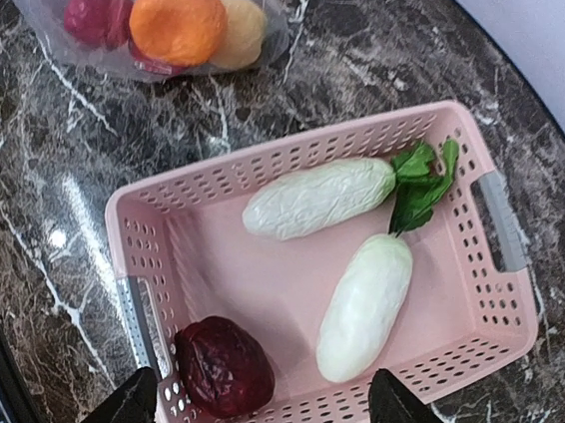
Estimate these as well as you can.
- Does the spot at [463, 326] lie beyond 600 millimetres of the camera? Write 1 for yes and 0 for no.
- 0
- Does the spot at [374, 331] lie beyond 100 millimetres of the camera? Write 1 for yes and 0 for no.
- 1
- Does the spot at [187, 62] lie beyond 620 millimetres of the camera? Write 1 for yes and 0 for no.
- 0
